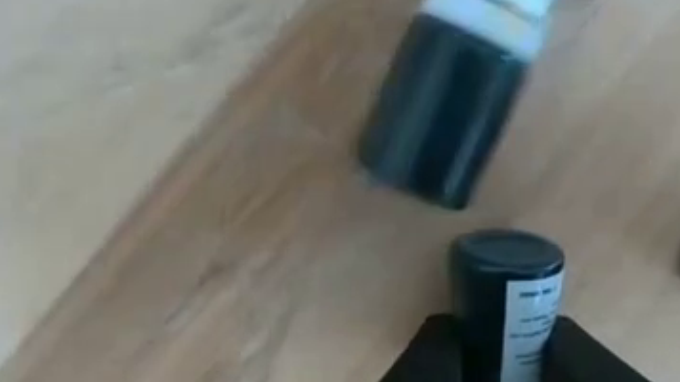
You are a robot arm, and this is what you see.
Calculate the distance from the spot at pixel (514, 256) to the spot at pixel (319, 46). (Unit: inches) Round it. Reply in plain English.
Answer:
Measured in 3D, the distance from the spot at pixel (514, 256) to the spot at pixel (319, 46) is 2 inches.
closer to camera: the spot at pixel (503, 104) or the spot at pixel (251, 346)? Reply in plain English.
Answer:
Measured from the camera, the closer of the spot at pixel (503, 104) and the spot at pixel (251, 346) is the spot at pixel (503, 104).
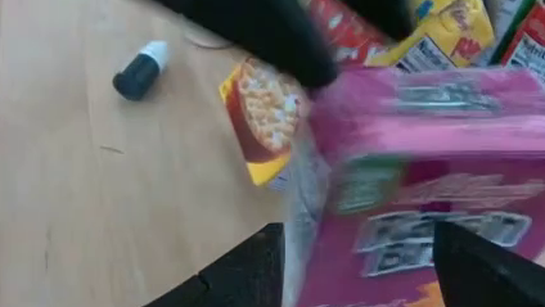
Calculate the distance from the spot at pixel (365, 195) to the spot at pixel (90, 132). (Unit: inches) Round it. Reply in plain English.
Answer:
Measured in 3D, the distance from the spot at pixel (365, 195) to the spot at pixel (90, 132) is 8 inches.
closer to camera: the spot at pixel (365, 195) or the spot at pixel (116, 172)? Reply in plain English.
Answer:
Measured from the camera, the closer of the spot at pixel (365, 195) and the spot at pixel (116, 172) is the spot at pixel (365, 195).
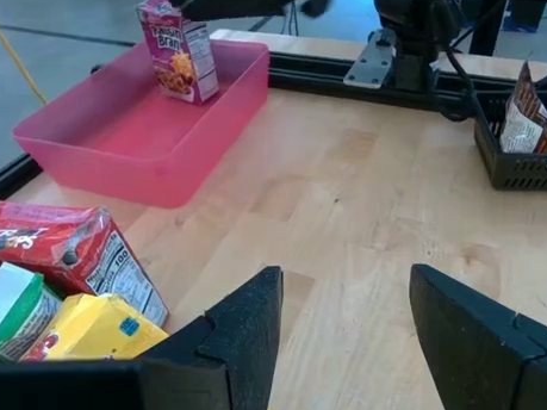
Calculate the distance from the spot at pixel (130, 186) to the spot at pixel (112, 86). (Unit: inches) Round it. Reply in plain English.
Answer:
Measured in 3D, the distance from the spot at pixel (130, 186) to the spot at pixel (112, 86) is 7 inches.
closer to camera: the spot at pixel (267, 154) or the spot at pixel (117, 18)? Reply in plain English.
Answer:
Measured from the camera, the closer of the spot at pixel (267, 154) and the spot at pixel (117, 18) is the spot at pixel (267, 154).
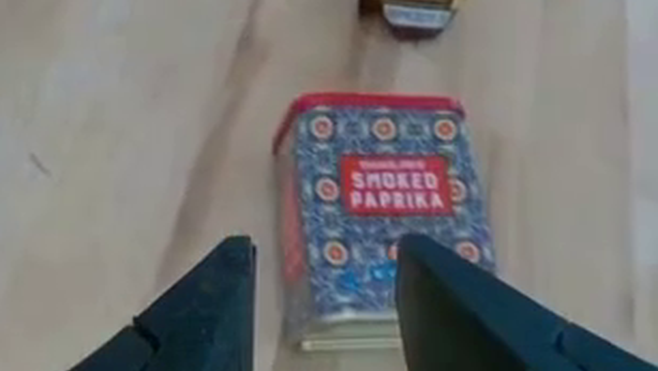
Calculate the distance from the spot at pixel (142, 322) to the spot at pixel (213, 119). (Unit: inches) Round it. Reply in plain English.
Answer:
Measured in 3D, the distance from the spot at pixel (142, 322) to the spot at pixel (213, 119) is 8 inches.
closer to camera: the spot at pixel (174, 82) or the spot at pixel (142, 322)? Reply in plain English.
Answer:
Measured from the camera, the closer of the spot at pixel (174, 82) and the spot at pixel (142, 322) is the spot at pixel (142, 322).
